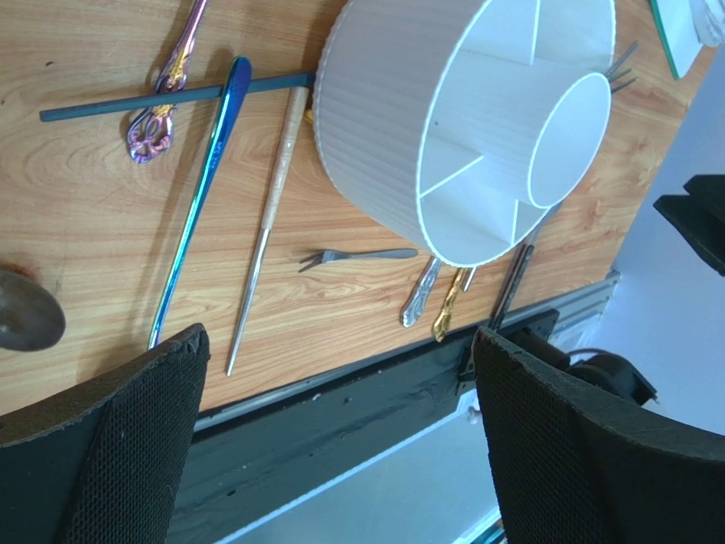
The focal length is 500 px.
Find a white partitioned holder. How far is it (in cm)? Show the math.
Position in the image: (461, 93)
Edges: (314, 128), (605, 128)
Apparent span = 605 - 314 = 291 px
Actual span ~ 14.3 cm
Depth = focal length * actual span / apparent span = 500 * 14.3 / 291 = 24.6 cm
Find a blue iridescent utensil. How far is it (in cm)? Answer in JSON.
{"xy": [240, 77], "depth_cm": 22.4}
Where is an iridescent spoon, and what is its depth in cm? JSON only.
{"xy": [151, 127], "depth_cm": 22.1}
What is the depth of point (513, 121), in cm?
21.4
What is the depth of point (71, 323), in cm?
24.1
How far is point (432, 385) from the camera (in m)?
0.527
